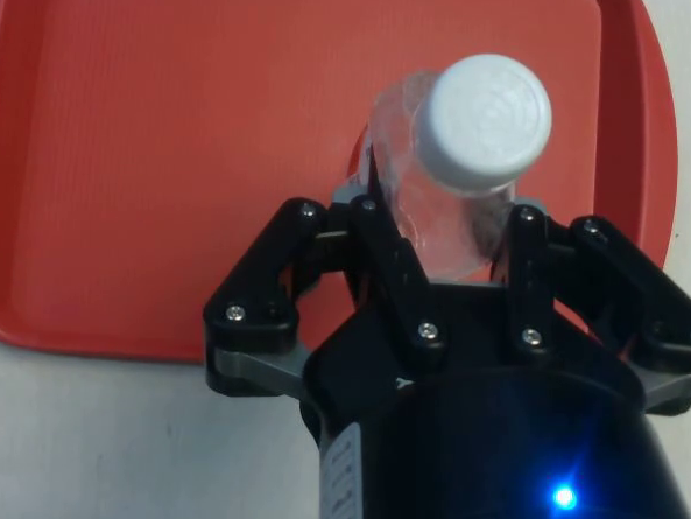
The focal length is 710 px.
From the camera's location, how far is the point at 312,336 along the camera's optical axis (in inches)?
15.05

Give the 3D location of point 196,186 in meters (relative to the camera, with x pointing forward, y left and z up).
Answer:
(0.382, 0.080, 0.039)

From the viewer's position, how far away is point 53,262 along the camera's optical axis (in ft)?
1.193

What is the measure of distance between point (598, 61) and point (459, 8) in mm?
90

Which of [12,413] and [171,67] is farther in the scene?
[171,67]

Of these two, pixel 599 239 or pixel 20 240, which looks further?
pixel 20 240

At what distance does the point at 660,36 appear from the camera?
0.447 metres

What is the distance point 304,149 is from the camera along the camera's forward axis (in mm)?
396

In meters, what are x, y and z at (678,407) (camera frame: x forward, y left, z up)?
(0.159, -0.074, -0.033)

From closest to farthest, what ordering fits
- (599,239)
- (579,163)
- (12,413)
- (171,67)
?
1. (599,239)
2. (12,413)
3. (171,67)
4. (579,163)

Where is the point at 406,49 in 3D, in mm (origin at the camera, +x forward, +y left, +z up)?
(414, -35, 121)

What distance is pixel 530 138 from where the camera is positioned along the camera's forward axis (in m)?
0.167

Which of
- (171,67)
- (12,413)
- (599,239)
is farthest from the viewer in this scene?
(171,67)

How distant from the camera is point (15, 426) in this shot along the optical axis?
0.352 m

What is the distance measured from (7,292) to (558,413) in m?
0.315

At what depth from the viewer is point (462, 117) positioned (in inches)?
6.59

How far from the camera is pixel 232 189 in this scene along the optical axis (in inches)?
15.18

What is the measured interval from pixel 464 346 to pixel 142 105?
29.2 cm

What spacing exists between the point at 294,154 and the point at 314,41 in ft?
0.217

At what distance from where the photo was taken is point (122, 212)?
373 mm

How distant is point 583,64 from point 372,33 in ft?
0.424

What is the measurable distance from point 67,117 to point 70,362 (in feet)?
0.416

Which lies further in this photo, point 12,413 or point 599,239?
point 12,413
